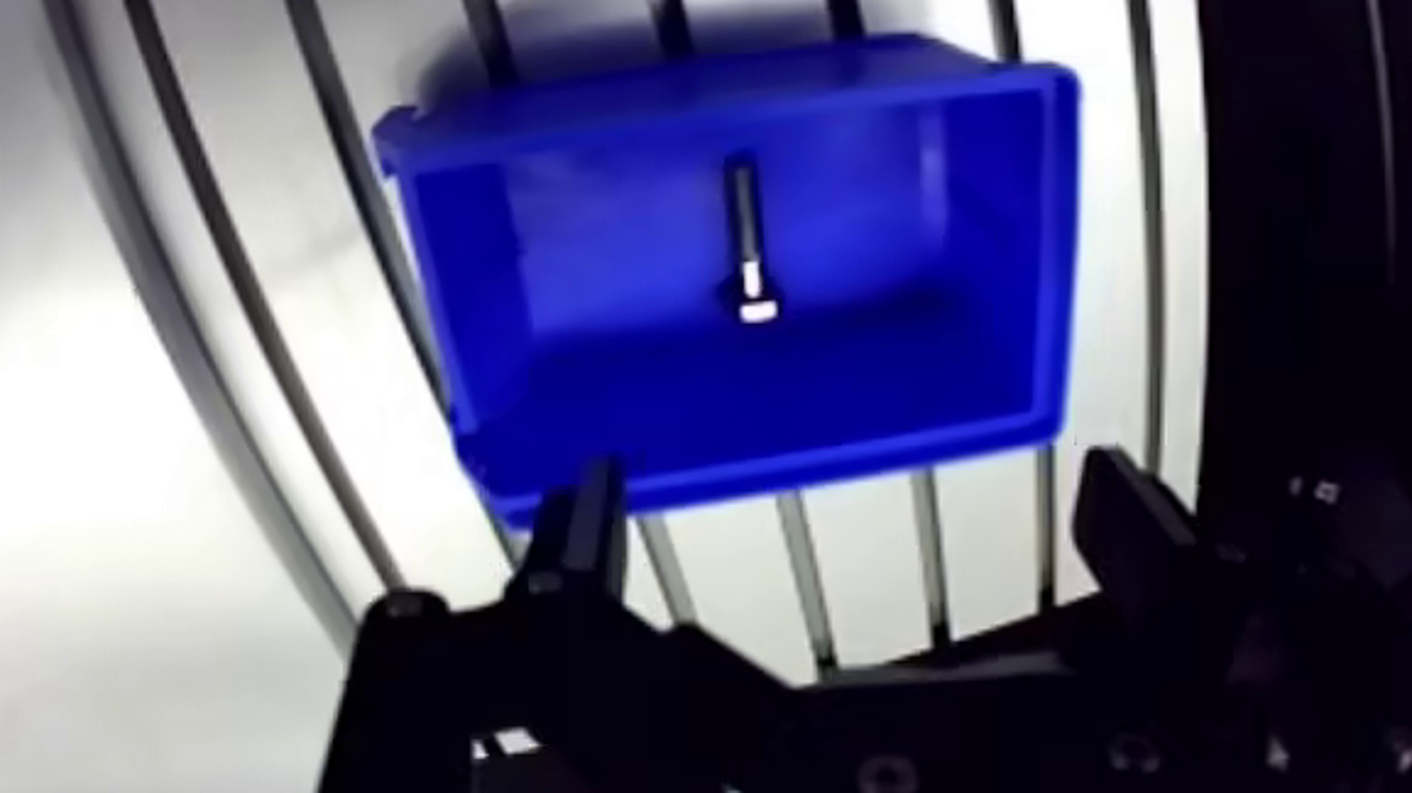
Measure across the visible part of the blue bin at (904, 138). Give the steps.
Actual size ≈ 16.9 cm
Edges: (434, 323), (1074, 221)
Size in the image = √((1074 - 434)² + (323 - 221)²) = 648 px
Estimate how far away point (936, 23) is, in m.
0.262
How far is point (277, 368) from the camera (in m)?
0.292
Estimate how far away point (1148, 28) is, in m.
0.269
